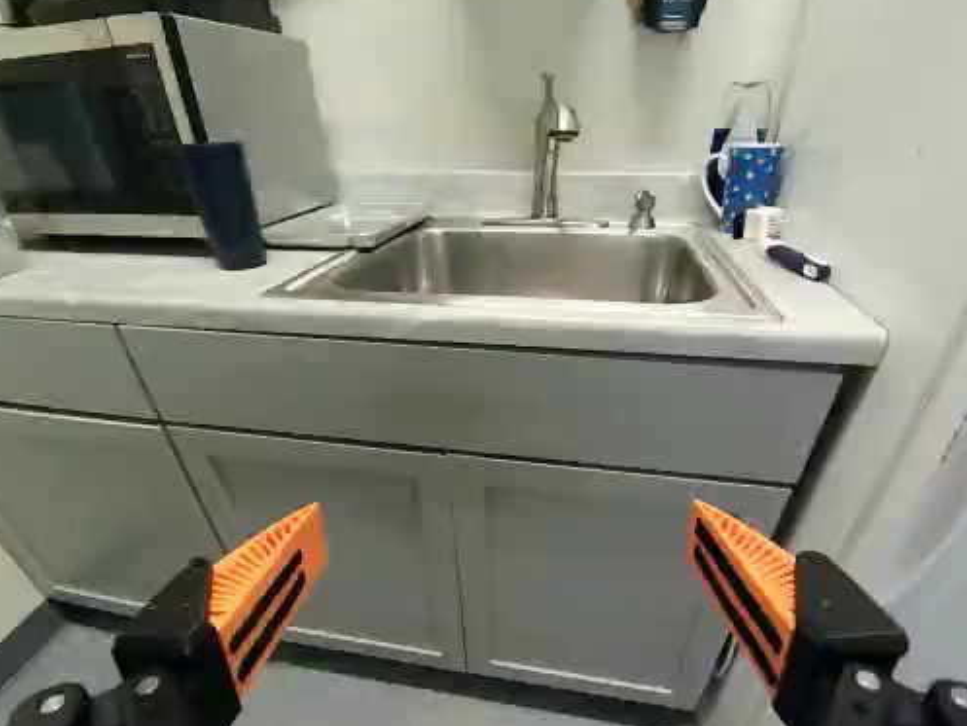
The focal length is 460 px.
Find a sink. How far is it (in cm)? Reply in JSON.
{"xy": [534, 302], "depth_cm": 55.2}
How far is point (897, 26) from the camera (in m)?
0.48
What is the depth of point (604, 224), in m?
0.91
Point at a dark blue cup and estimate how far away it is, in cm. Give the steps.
Position in the image: (224, 203)
Edges: (197, 211), (254, 198)
Span in the image = sqrt((254 - 197)^2 + (211 - 198)^2) = 58 px
True span: about 7.8 cm
Depth = focal length * true span / span in the image = 460 * 7.8 / 58 = 61.9 cm
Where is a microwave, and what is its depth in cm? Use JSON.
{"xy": [76, 129], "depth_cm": 69.8}
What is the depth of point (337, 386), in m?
0.60
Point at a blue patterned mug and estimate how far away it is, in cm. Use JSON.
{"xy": [755, 180], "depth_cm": 77.6}
